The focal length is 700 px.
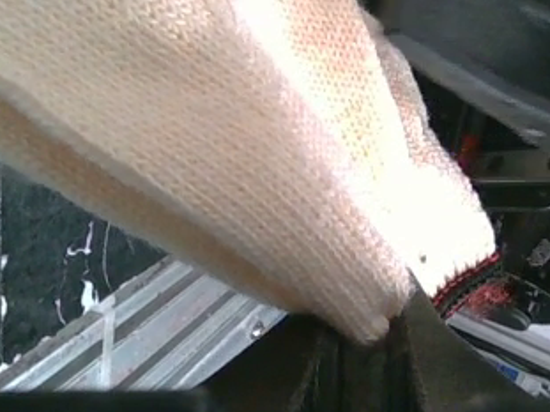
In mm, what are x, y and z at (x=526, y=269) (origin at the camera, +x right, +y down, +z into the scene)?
(131, 33, 350)

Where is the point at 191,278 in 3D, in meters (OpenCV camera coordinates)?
(-0.032, 0.029, 0.285)

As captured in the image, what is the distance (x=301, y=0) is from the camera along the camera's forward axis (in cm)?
10.7

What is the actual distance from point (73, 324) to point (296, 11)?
5.87 inches

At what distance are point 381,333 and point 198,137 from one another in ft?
0.136

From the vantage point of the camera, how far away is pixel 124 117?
0.089 metres

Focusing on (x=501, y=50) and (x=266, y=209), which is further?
(x=501, y=50)

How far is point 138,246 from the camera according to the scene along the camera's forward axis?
23.8 cm

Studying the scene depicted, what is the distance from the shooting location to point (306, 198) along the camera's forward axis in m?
0.098

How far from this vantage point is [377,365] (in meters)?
0.106

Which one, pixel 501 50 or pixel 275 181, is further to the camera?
pixel 501 50

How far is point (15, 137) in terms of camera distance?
0.298 feet

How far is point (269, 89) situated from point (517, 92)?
58mm

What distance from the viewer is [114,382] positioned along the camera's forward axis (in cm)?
26.3

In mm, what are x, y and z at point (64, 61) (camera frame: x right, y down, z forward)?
(-24, -17, 84)

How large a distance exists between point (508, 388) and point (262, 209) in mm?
40

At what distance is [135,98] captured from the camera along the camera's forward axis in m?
0.088

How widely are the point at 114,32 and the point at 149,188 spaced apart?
2.1 cm

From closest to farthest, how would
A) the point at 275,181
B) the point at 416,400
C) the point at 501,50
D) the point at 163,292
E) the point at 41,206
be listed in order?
the point at 416,400 < the point at 275,181 < the point at 501,50 < the point at 41,206 < the point at 163,292

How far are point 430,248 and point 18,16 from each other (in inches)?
3.55

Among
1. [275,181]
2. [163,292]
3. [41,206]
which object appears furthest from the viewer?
[163,292]

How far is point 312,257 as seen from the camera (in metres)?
0.102
